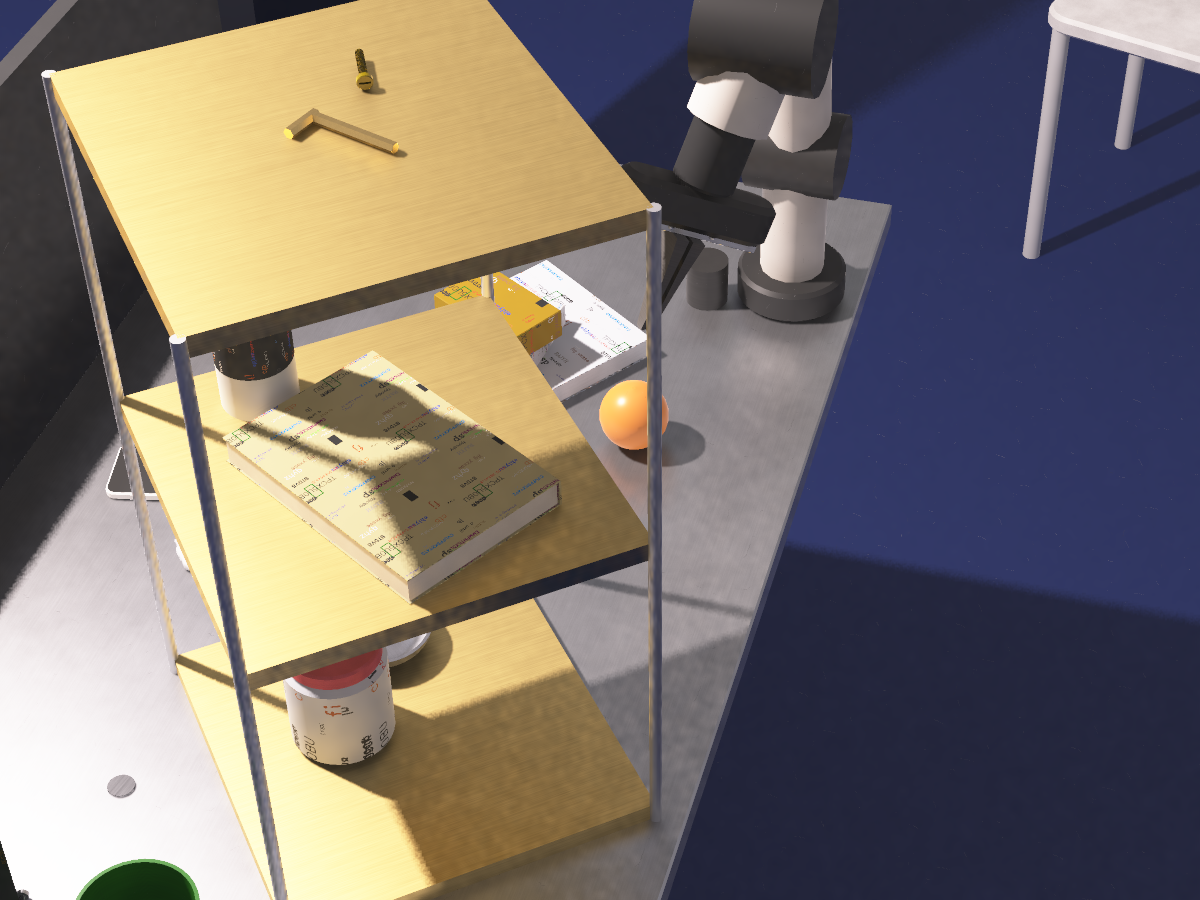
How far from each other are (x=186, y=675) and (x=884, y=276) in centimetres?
204.0

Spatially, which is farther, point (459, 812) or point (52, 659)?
point (52, 659)

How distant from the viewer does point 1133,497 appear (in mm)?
3262

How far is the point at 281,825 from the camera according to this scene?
68.66 inches

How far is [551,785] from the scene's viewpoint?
1.769m

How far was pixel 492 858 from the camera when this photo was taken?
1716mm

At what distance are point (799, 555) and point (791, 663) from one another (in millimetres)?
211

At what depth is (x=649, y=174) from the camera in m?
1.616

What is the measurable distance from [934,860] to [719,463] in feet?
2.990

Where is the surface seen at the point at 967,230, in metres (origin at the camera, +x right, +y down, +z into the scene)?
(0.622, -0.372, 3.764)

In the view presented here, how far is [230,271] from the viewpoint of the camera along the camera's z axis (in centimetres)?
133.1

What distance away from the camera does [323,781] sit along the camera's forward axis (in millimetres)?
1777

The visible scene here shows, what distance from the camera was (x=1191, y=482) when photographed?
3.284 meters

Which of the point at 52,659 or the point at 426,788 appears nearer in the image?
the point at 426,788

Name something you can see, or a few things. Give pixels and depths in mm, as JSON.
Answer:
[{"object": "bolt", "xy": [363, 75], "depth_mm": 1471}, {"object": "coin", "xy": [121, 786], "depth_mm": 1795}]

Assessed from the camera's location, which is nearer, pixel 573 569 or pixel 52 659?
pixel 573 569

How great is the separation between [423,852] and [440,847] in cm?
1.4

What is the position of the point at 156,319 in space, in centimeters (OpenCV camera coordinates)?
(-45.0, -13.2, 225.5)
